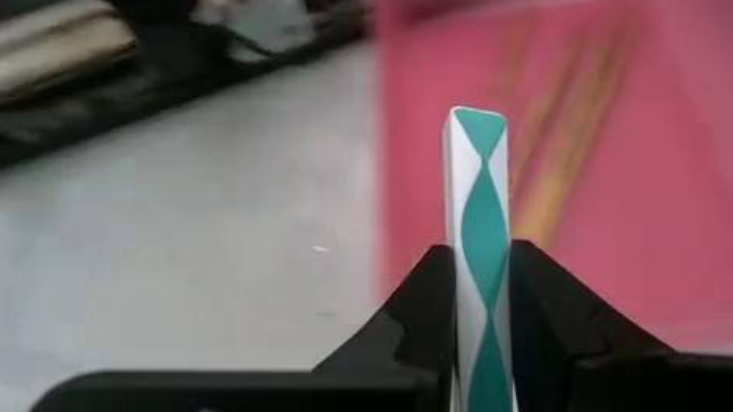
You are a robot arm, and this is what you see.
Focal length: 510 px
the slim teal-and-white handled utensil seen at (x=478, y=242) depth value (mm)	97
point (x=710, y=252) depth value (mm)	235
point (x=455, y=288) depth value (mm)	90
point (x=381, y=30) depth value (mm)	278
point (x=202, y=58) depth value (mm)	342
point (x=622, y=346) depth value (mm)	61
